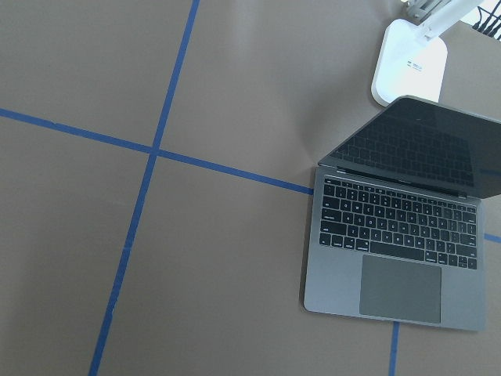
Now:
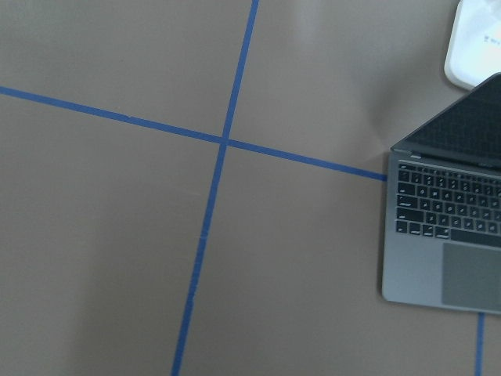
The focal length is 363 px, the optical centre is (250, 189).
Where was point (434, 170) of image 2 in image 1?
[358, 185]
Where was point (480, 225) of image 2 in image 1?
[398, 239]
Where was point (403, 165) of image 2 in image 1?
[328, 180]
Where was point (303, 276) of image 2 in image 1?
[228, 287]
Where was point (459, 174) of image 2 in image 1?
[380, 189]
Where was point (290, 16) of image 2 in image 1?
[226, 31]
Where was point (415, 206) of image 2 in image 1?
[338, 219]
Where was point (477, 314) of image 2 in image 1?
[392, 323]
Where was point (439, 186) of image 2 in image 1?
[362, 201]
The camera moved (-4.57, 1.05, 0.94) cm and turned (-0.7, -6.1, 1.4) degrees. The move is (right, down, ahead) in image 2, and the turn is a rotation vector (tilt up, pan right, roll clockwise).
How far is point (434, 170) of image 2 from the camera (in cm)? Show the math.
Same point in image 1: (358, 185)
Lens distortion: small
With the camera's turn undone = (358, 185) rotated by (0.7, 6.1, -1.4) degrees = (401, 177)
Parallax in x = 401 − 434 = -33 px
Pixels from centre = 401 − 250 = 151 px
Depth = (focal length × move right − pixels from centre × move ahead) ÷ parallax = (363 × (-4.57) − 151 × 0.94) ÷ (-33) = (-1658.91 − 141.94) ÷ (-33) = -1800.85 ÷ (-33) = 54.6 cm
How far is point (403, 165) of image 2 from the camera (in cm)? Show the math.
Same point in image 1: (328, 180)
Lens distortion: small
With the camera's turn undone = (328, 180) rotated by (0.7, 6.1, -1.4) degrees = (369, 173)
Parallax in x = 369 − 403 = -34 px
Pixels from centre = 369 − 250 = 119 px
Depth = (focal length × move right − pixels from centre × move ahead) ÷ parallax = (363 × (-4.57) − 119 × 0.94) ÷ (-34) = (-1658.91 − 111.86) ÷ (-34) = -1770.77 ÷ (-34) = 52.1 cm
